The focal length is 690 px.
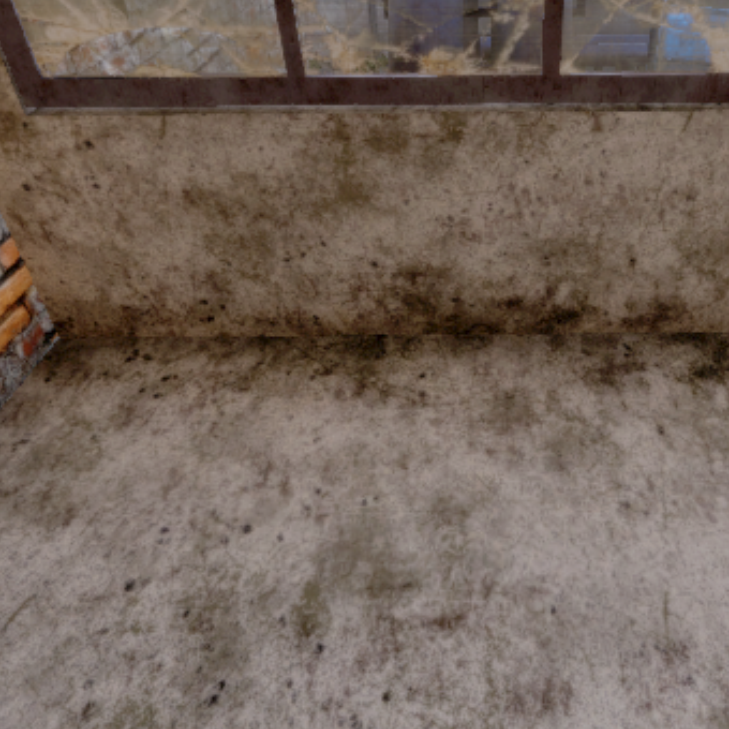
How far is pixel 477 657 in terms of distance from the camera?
1.52m

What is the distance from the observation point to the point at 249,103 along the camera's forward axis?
6.60 feet

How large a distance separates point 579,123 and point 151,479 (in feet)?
5.17

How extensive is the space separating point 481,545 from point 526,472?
27cm

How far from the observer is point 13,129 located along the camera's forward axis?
2.18m

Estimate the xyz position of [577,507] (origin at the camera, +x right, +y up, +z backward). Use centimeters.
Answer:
(58, -38, -178)

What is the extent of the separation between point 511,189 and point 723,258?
75cm

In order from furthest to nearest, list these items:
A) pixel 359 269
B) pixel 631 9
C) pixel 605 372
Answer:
1. pixel 631 9
2. pixel 359 269
3. pixel 605 372

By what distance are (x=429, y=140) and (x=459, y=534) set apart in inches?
43.9

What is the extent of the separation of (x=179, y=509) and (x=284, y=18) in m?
1.34

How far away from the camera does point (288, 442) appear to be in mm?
2115

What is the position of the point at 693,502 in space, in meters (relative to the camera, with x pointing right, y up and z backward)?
(0.88, -0.37, -1.73)

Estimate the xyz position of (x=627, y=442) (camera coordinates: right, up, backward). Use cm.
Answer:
(78, -23, -192)

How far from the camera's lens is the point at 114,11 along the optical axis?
117 inches

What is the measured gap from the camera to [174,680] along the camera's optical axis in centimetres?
161

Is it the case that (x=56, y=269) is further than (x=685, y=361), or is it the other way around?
(x=56, y=269)

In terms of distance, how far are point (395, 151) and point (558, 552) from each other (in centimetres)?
122

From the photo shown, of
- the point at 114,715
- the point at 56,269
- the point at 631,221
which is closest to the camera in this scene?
the point at 114,715

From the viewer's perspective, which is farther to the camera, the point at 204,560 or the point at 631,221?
the point at 631,221

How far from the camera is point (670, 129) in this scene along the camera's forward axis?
6.00ft

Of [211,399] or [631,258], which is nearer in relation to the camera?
[631,258]

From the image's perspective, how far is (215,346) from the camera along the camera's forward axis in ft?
8.31

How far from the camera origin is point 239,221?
226 cm
